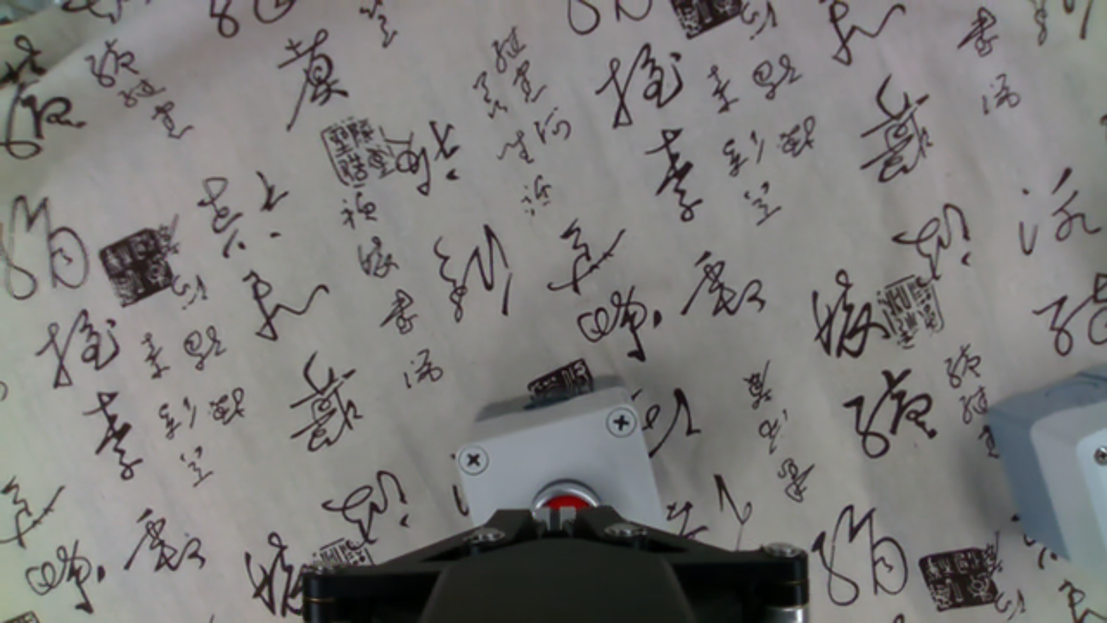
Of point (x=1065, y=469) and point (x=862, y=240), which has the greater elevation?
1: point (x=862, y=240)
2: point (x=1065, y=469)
2

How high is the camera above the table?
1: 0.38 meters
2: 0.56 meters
1

